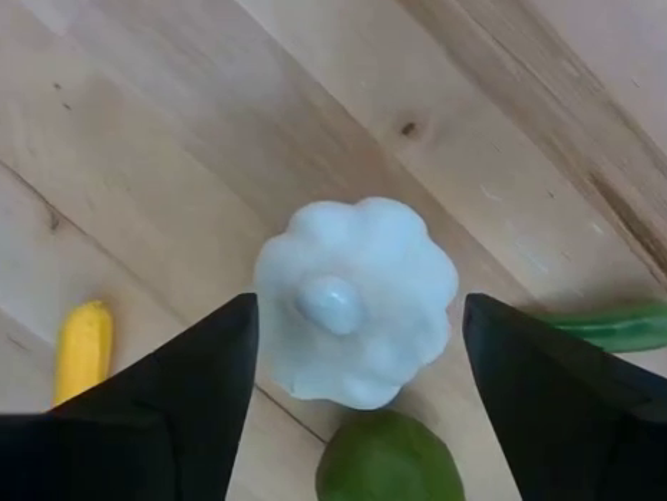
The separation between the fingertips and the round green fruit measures 63 millimeters.
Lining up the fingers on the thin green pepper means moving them 84 millimeters right and 24 millimeters down.
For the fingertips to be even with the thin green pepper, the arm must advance 36 millimeters.
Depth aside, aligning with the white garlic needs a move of 4 millimeters left and 5 millimeters up.
